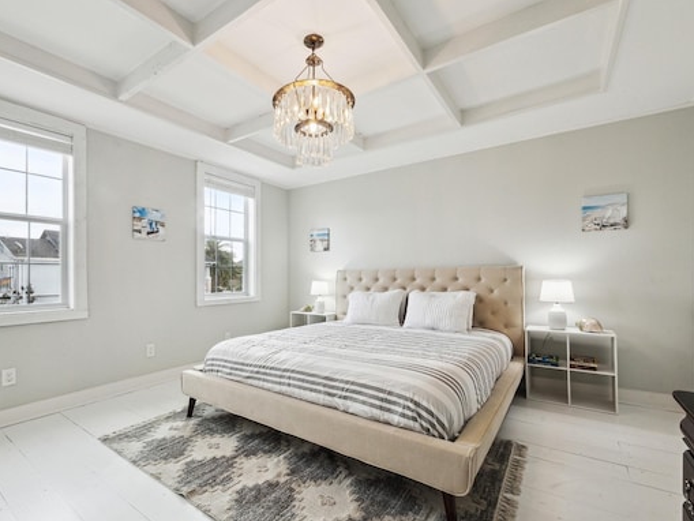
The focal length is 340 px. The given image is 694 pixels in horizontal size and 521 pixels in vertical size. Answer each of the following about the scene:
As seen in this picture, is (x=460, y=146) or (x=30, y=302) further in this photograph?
(x=460, y=146)

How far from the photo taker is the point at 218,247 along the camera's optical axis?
413 centimetres

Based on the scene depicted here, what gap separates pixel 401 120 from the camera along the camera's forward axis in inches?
128

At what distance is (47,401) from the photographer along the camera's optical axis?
99.7 inches

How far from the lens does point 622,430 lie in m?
2.51

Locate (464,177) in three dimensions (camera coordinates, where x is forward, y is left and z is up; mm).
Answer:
(3763, -1231, 877)

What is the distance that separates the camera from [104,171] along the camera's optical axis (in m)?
2.99

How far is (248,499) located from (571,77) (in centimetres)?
340

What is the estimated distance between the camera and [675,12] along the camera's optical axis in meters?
1.89

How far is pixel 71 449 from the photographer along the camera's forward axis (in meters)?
2.02

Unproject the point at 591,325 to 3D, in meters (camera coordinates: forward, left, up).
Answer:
(2.96, -2.00, -0.54)

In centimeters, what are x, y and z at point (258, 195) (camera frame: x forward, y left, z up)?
(454, 121, 87)

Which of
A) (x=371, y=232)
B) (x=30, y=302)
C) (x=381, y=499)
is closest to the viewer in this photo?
(x=381, y=499)

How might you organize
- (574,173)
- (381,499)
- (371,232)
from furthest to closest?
(371,232)
(574,173)
(381,499)

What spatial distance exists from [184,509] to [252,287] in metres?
3.12

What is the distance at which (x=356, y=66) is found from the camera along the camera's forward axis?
2410 mm

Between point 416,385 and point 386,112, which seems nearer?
point 416,385

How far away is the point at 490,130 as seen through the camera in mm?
3227

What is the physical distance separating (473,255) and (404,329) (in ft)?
3.74

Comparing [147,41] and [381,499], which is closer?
[381,499]

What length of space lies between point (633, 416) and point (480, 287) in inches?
57.9

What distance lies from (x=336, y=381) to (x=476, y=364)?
0.90 metres

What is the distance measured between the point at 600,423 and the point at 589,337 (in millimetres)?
737
